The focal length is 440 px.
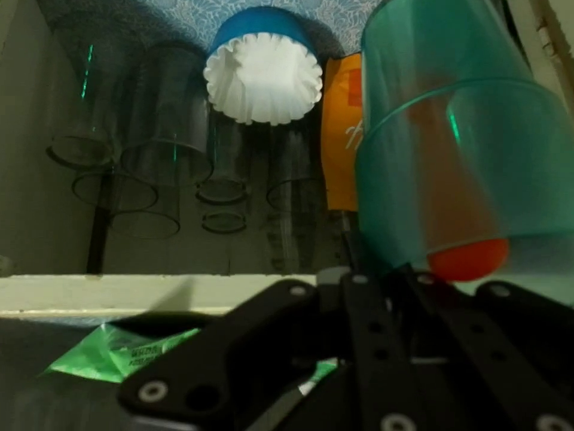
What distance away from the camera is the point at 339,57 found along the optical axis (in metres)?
0.477

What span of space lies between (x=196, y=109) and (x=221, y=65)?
5.1 cm

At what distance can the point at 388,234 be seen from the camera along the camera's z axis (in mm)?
144

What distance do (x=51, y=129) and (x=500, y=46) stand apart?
365 mm

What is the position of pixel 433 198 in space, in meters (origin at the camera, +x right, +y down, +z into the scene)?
(0.045, -0.005, 0.136)

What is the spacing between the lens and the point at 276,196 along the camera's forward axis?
1.625 ft

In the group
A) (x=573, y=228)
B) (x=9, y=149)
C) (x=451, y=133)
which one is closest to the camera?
(x=573, y=228)

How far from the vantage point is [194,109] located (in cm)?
42.5

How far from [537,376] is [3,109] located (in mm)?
383

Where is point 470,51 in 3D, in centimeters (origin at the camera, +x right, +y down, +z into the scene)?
(6.6, -5.9, 15.8)

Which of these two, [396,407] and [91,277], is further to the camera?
[91,277]

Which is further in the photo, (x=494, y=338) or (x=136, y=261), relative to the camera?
(x=136, y=261)

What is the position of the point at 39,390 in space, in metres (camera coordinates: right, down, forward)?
(-0.161, 0.114, 0.286)

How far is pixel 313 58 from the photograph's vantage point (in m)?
0.410

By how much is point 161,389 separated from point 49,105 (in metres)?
0.386

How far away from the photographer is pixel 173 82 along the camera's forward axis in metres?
0.431

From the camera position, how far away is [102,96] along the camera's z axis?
424 mm

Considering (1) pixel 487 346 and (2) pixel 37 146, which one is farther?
(2) pixel 37 146

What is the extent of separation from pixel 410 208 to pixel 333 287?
36 mm

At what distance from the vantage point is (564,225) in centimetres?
12.1

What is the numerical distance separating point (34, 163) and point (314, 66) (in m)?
0.267

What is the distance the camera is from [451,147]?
14.0 centimetres

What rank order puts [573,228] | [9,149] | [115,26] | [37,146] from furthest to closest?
[115,26], [37,146], [9,149], [573,228]
